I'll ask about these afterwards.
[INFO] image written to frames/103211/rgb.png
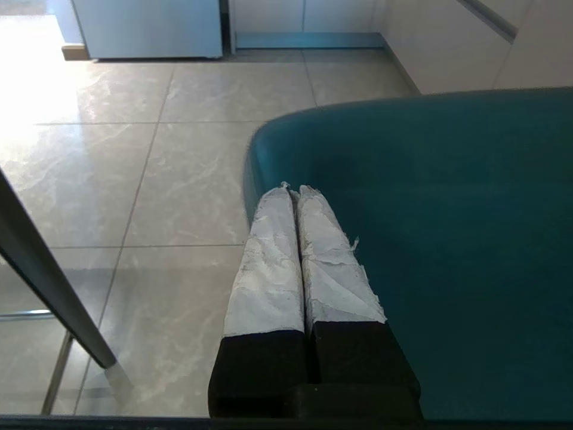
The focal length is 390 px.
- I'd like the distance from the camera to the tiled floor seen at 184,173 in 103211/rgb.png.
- around 1.22 meters
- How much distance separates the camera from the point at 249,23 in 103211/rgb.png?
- around 1.79 meters
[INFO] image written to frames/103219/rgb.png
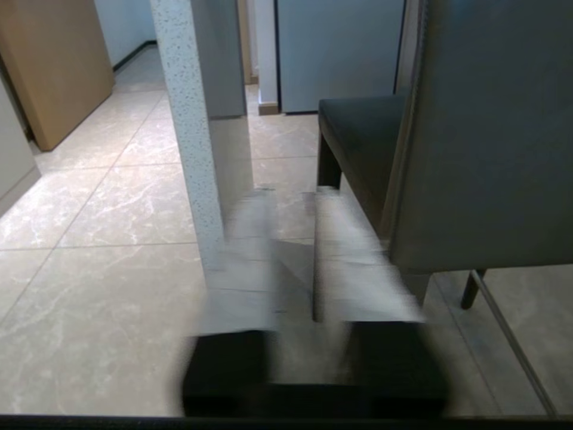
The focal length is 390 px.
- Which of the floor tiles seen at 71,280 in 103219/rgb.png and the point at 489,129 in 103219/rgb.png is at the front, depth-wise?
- the point at 489,129 in 103219/rgb.png
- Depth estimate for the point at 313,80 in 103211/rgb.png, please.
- around 1.70 meters
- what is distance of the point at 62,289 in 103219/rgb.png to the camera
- around 1.10 meters
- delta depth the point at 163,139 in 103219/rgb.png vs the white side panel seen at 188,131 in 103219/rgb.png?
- around 1.57 meters
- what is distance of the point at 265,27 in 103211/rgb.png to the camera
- around 1.81 meters
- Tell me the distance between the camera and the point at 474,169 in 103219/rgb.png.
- around 0.32 meters
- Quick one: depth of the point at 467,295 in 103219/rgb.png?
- around 1.02 meters
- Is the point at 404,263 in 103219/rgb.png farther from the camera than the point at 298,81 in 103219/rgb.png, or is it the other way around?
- the point at 298,81 in 103219/rgb.png
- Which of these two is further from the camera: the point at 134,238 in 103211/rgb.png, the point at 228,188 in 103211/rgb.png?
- the point at 228,188 in 103211/rgb.png
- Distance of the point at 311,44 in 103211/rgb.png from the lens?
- around 1.89 meters
